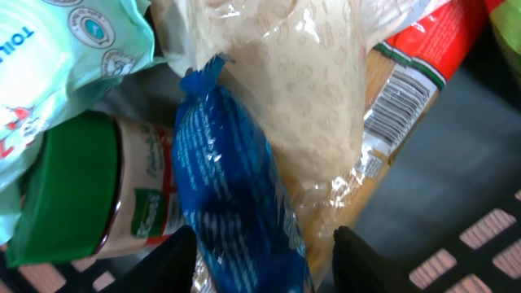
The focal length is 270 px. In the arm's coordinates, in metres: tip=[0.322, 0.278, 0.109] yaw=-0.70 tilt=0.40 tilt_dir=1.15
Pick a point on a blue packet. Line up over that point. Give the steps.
Blue packet: at (236, 204)
Spot straight below the gripper: (274, 187)
Gap right in the picture ≈ -0.006 m
Gap up in the picture ≈ 0.016 m (as if seen from straight overhead; perspective puts the point's pixel below the landing spot)
Picture right, in the arm's axes = (cos(yaw), sin(yaw)) = (cos(-0.70), sin(-0.70)) = (0.765, -0.644)
Picture up, in the arm's axes = (-sin(yaw), cos(yaw)) = (0.644, 0.765)
Move = gap right × picture right + gap up × picture up = -0.006 × (0.765, -0.644) + 0.016 × (0.644, 0.765) = (0.006, 0.016) m
Target = tip + move = (0.322, 0.278) + (0.006, 0.016) = (0.328, 0.294) m
Length of the move = √(0.006² + 0.016²) = 0.017 m
Already lined up (within 0.02 m)? 0.017 < 0.02, so yes
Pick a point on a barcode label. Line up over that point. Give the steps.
Barcode label: at (408, 92)
Spot straight below the gripper: (274, 187)
Gap right in the picture ≈ 0.071 m
Gap up in the picture ≈ 0.060 m
Picture right, in the arm's axes = (cos(yaw), sin(yaw)) = (cos(-0.70), sin(-0.70)) = (0.765, -0.644)
Picture up, in the arm's axes = (-sin(yaw), cos(yaw)) = (0.644, 0.765)
Move = gap right × picture right + gap up × picture up = 0.071 × (0.765, -0.644) + 0.060 × (0.644, 0.765) = (0.093, 0.000) m
Target = tip + move = (0.322, 0.278) + (0.093, 0.000) = (0.415, 0.278) m
Length of the move = √(0.093² + 0.000²) = 0.093 m
Already lined up (within 0.02 m)? 0.093 ≥ 0.02, so no
